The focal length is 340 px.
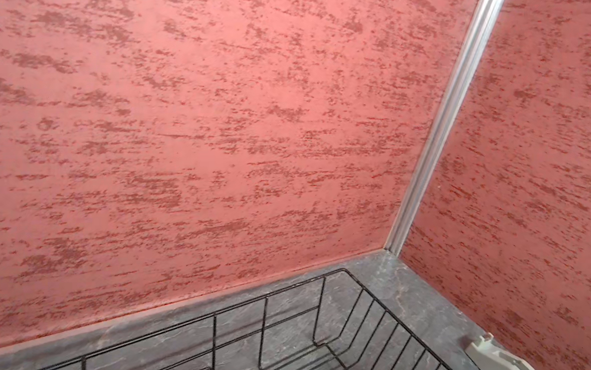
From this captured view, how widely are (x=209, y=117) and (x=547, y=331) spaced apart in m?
0.77

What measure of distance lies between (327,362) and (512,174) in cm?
54.4

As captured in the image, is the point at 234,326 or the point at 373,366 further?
the point at 234,326

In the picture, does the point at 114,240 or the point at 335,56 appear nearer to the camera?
the point at 114,240

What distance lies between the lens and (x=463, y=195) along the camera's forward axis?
2.619 feet

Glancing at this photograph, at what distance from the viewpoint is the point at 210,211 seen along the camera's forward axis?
560mm

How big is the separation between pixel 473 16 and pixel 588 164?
0.37 m

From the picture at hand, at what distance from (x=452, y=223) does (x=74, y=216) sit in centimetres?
77.6

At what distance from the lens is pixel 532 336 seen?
67.8 cm

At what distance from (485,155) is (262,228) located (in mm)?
530

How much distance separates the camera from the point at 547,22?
25.99 inches

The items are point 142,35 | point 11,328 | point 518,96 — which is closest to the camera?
point 142,35

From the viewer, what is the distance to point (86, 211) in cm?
45.3

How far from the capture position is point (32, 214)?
0.42 metres

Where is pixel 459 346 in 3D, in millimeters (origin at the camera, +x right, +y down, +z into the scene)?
(333, 307, 638)

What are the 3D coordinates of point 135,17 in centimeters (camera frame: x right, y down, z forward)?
(-17.1, -16.6, 39.7)

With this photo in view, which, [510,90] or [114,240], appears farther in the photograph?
[510,90]

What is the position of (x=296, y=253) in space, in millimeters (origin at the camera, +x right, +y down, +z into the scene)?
(4, 144, 737)

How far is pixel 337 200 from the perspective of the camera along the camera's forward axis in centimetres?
73.5

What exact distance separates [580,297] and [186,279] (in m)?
0.75

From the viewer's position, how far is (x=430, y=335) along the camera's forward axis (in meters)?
0.65

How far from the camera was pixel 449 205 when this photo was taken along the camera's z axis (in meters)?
0.83

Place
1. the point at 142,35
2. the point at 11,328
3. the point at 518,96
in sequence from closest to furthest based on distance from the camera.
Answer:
1. the point at 142,35
2. the point at 11,328
3. the point at 518,96
